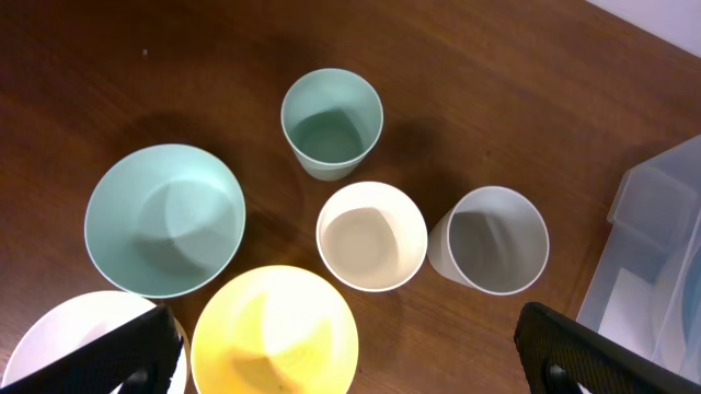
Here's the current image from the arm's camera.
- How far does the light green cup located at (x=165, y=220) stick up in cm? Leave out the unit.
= 4.1
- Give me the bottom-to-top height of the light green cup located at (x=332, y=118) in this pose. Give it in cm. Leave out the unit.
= 8.5
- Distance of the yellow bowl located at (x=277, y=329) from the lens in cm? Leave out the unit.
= 30.3
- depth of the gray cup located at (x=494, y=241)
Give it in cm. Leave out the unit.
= 32.2
